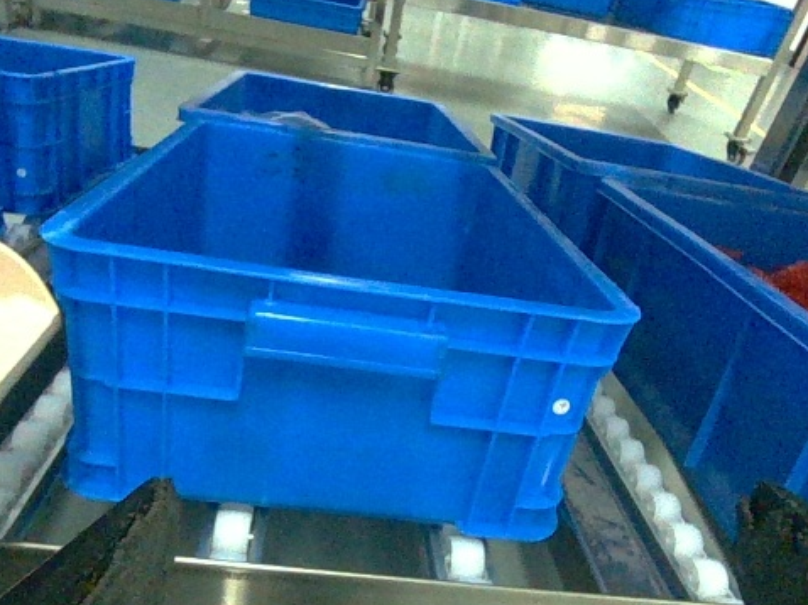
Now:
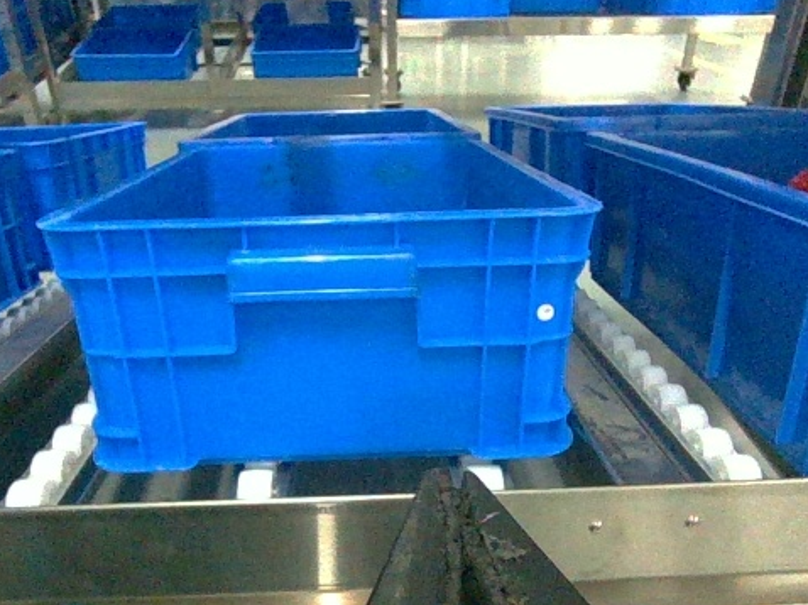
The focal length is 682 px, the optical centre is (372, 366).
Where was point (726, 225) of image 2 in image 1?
[735, 327]
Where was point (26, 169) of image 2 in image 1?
[5, 102]
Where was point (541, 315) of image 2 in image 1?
[557, 408]
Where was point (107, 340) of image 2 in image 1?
[100, 366]
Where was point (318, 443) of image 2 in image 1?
[305, 496]
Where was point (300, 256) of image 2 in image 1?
[328, 319]
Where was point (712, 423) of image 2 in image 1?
[684, 516]
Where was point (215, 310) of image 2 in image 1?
[224, 353]
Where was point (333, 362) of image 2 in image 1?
[338, 423]
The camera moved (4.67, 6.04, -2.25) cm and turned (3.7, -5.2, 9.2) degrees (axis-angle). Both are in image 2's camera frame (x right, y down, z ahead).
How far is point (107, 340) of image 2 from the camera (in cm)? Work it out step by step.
Match in image 1: (100, 366)
Lens distortion: small
Without the rotation = (100, 366) rotated by (-3.7, 5.2, -9.2) degrees = (175, 447)
Disparity in y = 447 - 340 = 107 px
Pixels from centre = 447 - 366 = 81 px
Depth = (focal length × move down - pixels from centre × move ahead) / disparity = (682 × 6.04 - 81 × (-2.25)) / 107 = (4119.28 - (-182.25)) / 107 = 4301.53 / 107 = 40.2 cm
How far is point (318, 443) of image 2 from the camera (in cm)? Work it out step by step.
Match in image 1: (305, 496)
Lens distortion: small
Without the rotation = (305, 496) rotated by (-3.7, 5.2, -9.2) degrees = (392, 546)
Disparity in y = 546 - 443 = 103 px
Pixels from centre = 546 - 366 = 180 px
Depth = (focal length × move down - pixels from centre × move ahead) / disparity = (682 × 6.04 - 180 × (-2.25)) / 103 = (4119.28 - (-405)) / 103 = 4524.28 / 103 = 43.9 cm
